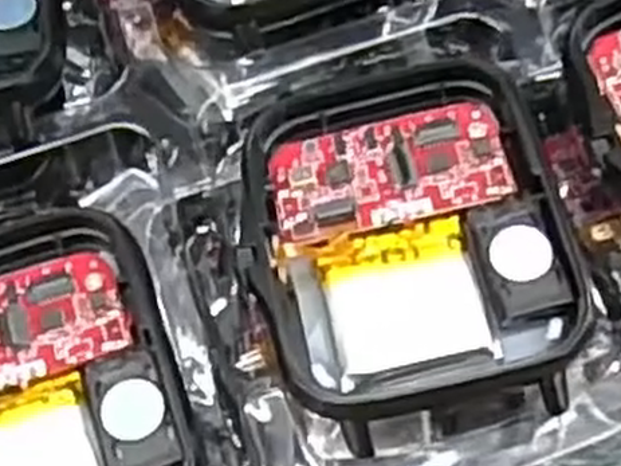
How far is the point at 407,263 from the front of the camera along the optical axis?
5.02 inches

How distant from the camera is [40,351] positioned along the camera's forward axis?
0.12 metres

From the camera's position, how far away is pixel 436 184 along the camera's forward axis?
130 millimetres

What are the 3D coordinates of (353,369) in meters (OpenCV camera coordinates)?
(0.005, 0.016, 0.121)

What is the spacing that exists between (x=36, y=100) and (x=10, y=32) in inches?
0.40

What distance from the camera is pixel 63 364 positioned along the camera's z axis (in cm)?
12.3

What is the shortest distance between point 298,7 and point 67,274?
0.05 metres

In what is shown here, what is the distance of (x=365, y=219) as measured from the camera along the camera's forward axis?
129 mm

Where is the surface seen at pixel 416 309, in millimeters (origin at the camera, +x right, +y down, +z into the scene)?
(13, 9, 125)

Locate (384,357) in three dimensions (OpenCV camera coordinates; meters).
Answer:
(0.009, 0.015, 0.122)

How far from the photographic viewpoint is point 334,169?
133 millimetres

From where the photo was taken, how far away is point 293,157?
5.28 inches

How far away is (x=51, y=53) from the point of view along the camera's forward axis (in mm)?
132

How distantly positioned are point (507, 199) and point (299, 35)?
3.7 cm

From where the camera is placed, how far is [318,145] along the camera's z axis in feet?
0.44
